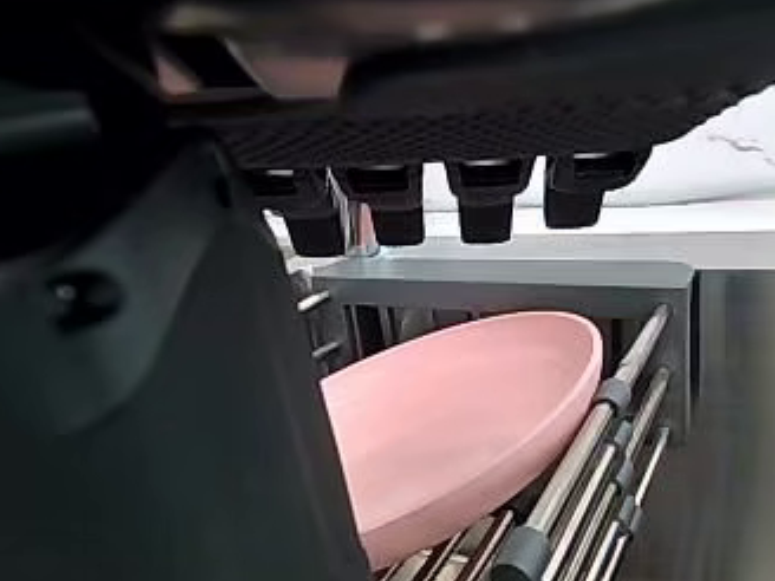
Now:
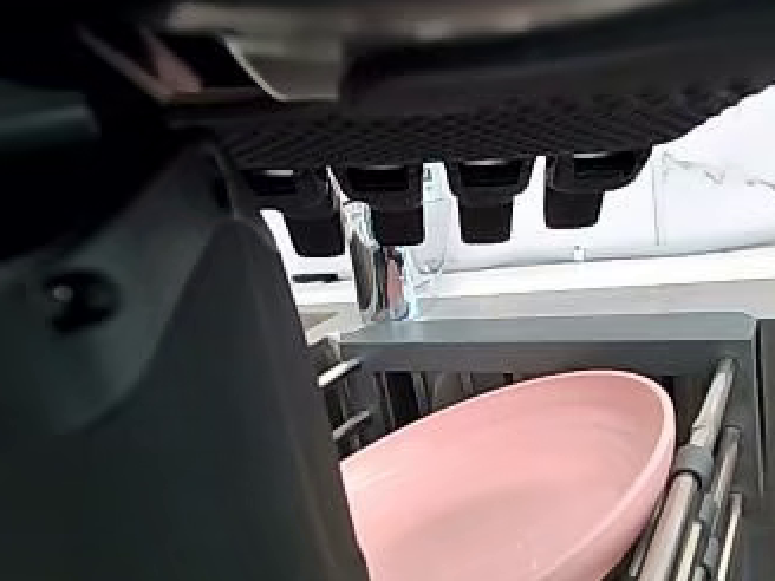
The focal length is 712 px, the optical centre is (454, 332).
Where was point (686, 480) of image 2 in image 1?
[603, 408]
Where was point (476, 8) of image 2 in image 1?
on the gripper
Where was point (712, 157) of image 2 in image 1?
hidden
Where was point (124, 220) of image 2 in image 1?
on the gripper
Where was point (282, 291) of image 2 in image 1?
on the gripper
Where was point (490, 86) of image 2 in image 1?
on the gripper
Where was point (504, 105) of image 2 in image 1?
on the gripper
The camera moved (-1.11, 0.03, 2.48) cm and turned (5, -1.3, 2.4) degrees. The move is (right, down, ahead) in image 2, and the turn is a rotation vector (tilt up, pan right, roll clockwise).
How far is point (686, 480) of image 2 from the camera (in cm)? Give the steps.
Match in image 1: (603, 408)
Lens distortion: small
Without the rotation = (603, 408) rotated by (-5, 1.3, -2.4) degrees = (626, 465)
Shift in x = 626 − 686 = -60 px
Pixels from centre = 626 − 454 = 172 px
Depth = (focal length × move right − pixels from centre × move ahead) / shift = (712 × (-1.11) − 172 × 2.48) / (-60) = (-790.32 − 426.56) / (-60) = -1216.88 / (-60) = 20.3 cm
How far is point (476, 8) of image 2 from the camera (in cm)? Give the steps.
Match in image 1: it moves with the camera, so can't triangulate
Depth ≈ 4.8 cm
